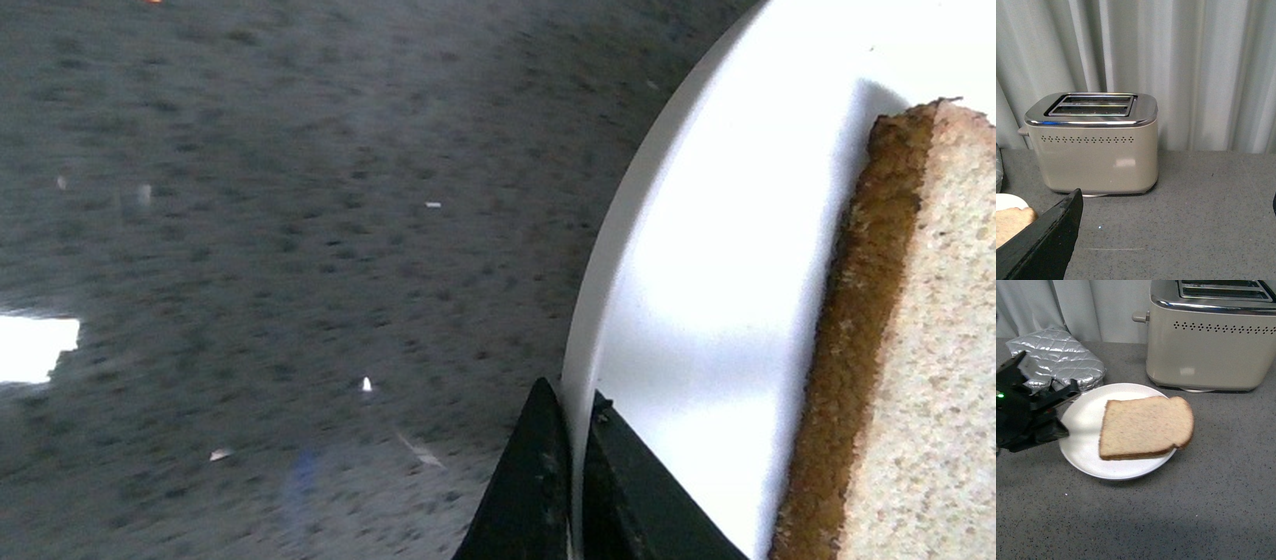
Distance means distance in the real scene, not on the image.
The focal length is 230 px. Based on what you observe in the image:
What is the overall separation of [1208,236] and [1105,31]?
479mm

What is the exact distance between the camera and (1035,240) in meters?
0.070

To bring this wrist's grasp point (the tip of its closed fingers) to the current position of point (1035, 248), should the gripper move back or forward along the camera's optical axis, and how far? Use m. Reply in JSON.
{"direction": "back", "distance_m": 0.031}

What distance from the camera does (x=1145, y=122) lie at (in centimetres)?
41.5

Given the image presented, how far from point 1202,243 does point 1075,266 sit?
0.698 ft

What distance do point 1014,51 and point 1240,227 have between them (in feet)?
2.110

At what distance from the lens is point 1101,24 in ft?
1.766

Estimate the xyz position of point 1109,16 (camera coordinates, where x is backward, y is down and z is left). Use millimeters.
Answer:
(-514, -270, 57)

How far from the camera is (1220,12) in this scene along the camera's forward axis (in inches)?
19.35

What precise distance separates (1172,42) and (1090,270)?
47.4 centimetres

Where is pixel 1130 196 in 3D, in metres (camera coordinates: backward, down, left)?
(-0.505, 0.122, 0.011)

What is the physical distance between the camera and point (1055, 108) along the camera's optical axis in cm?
46.4

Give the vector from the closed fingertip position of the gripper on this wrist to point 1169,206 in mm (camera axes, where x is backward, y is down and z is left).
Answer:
(-373, 112, -53)

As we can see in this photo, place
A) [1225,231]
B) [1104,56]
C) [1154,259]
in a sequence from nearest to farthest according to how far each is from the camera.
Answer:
[1154,259] < [1225,231] < [1104,56]

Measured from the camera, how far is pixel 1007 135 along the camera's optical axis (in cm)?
67.6

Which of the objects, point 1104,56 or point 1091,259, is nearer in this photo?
point 1091,259

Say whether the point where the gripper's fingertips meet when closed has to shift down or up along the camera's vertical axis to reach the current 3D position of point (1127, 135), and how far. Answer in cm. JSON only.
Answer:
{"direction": "up", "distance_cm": 3.1}

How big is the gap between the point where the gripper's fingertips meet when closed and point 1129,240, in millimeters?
348

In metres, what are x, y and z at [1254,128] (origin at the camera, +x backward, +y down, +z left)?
(-0.624, -0.032, -0.330)

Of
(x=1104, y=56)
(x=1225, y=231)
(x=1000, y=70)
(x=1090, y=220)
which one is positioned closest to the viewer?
(x=1225, y=231)

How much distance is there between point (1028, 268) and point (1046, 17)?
57.1 cm

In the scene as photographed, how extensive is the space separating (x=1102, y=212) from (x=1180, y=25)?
0.434 metres

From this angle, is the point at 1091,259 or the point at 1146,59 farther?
the point at 1146,59

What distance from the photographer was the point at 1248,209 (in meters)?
0.450

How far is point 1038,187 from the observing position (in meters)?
0.552

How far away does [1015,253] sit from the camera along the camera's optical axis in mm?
65

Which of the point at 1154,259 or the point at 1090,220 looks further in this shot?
the point at 1090,220
